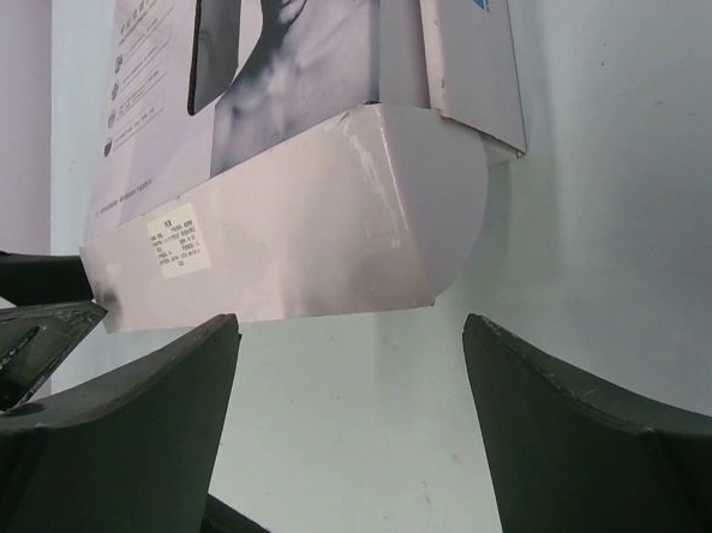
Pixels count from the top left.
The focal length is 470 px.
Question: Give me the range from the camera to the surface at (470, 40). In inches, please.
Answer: The depth is 6.4 in.

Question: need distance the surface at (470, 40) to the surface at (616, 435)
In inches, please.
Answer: Best guess: 5.7 in.

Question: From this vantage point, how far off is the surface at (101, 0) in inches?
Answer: Maybe 22.3 in.

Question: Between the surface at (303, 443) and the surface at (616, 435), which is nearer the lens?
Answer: Closer: the surface at (616, 435)

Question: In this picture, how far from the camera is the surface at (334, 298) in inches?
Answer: I'd say 5.9 in.

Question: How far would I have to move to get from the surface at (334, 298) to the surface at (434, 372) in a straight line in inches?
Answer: 3.7 in or so.

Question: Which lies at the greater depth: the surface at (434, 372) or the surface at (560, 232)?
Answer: The farther one is the surface at (434, 372).

